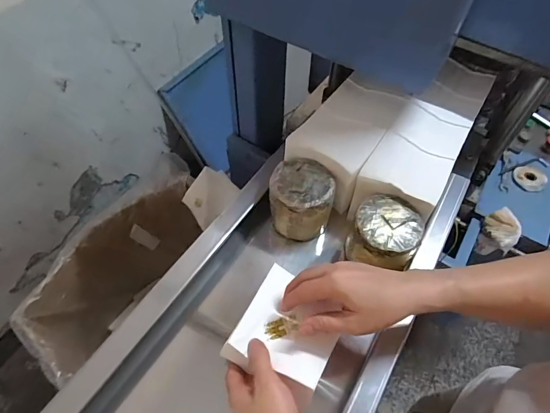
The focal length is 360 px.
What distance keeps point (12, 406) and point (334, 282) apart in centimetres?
146.2

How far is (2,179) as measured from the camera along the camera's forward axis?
105.4cm

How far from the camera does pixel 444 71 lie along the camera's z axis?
664 millimetres

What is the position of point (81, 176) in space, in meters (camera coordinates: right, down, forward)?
(-0.640, -0.100, 1.264)

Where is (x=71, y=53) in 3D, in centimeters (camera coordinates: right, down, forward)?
(-56.2, -42.7, 105.0)

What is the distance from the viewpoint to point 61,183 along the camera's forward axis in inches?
47.82

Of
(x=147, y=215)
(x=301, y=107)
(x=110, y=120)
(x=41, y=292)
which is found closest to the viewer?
(x=41, y=292)

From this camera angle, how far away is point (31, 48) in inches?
37.73

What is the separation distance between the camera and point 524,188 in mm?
851

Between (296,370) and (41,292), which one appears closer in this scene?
(296,370)

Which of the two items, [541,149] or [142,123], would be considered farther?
[142,123]

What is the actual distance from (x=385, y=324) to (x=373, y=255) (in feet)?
0.455

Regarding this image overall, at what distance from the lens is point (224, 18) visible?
642mm

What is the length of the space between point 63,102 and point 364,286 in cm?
108.2

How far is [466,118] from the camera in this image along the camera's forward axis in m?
0.586

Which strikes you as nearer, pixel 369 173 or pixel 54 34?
pixel 369 173

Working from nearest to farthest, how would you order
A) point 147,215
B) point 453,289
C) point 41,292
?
1. point 453,289
2. point 41,292
3. point 147,215

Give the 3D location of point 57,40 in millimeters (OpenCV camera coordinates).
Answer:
(-571, -440, 997)

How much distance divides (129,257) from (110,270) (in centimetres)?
5.1

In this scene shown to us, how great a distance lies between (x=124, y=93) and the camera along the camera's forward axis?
1.241 metres

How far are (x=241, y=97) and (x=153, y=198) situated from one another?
0.298 meters

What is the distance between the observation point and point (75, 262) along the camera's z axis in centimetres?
75.8

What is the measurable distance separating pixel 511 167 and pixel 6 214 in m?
1.396
